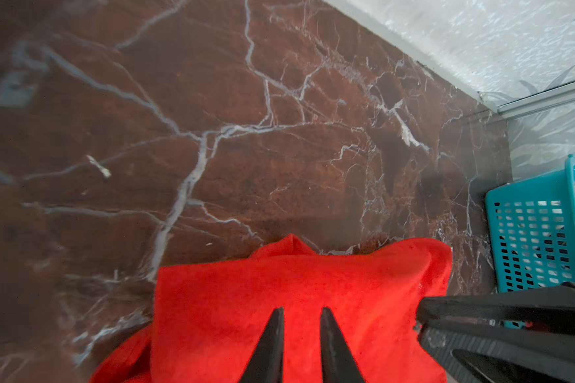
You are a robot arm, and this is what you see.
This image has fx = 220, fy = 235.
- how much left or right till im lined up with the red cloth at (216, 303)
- Should be 0.040 meters left.
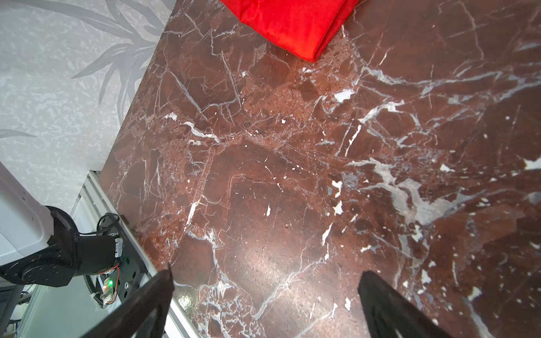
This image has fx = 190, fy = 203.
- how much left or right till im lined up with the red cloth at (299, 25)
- Should be 0.052 meters right.
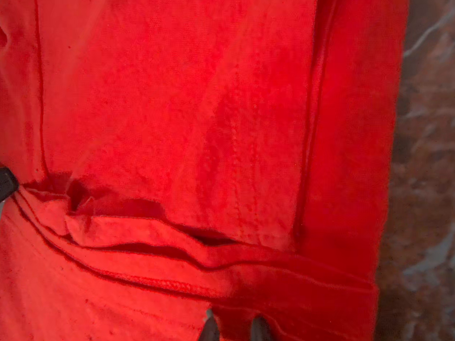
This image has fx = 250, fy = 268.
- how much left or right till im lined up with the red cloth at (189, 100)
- Should be 0.017 meters left.
